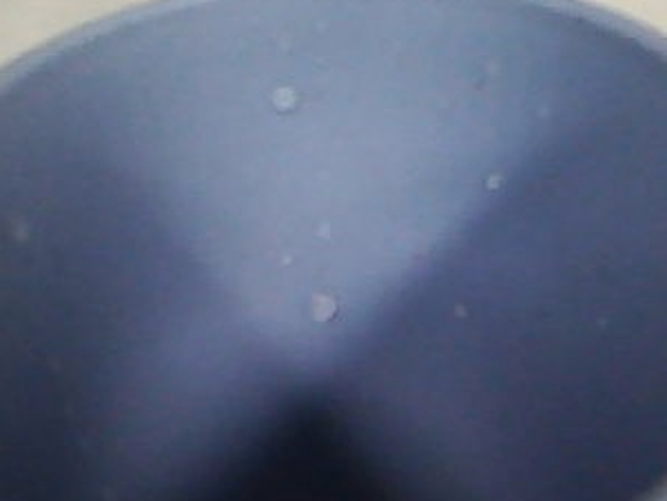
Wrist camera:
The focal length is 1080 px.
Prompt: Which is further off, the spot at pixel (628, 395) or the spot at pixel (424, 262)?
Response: That's the spot at pixel (424, 262).

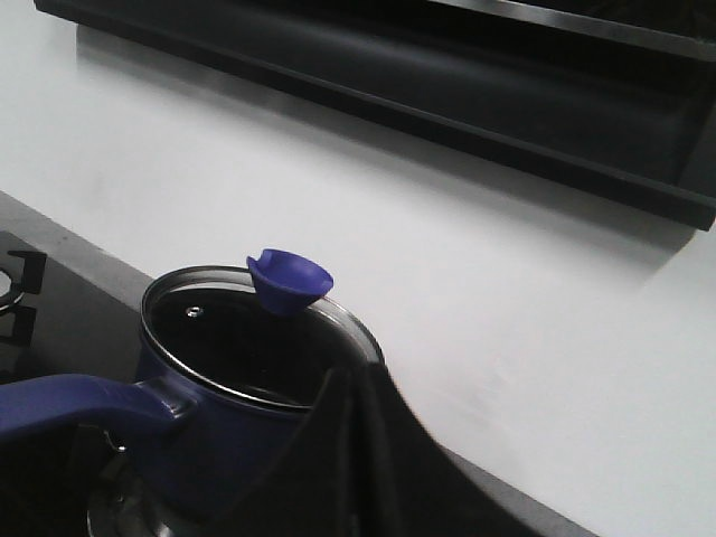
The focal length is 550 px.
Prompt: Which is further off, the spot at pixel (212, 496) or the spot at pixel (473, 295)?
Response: That's the spot at pixel (473, 295).

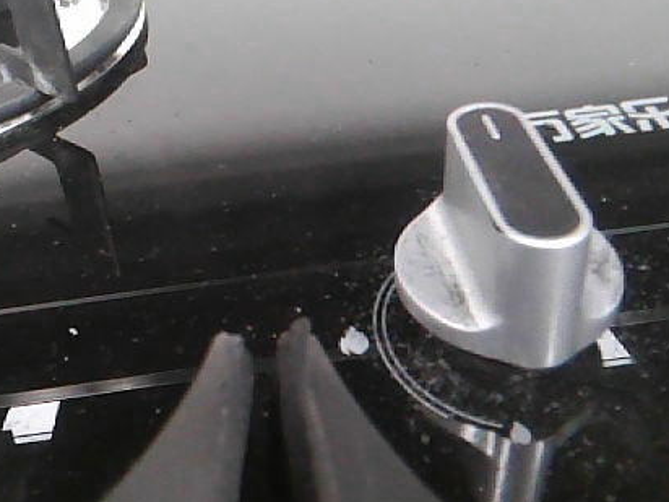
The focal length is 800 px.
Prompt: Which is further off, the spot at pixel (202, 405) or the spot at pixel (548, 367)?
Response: That's the spot at pixel (548, 367).

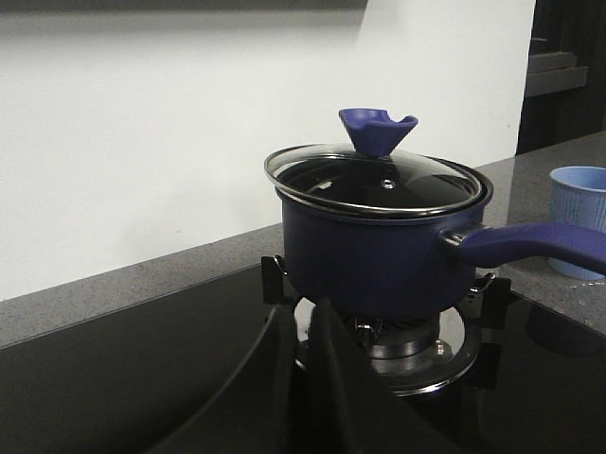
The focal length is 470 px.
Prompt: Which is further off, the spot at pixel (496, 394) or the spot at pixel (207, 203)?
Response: That's the spot at pixel (207, 203).

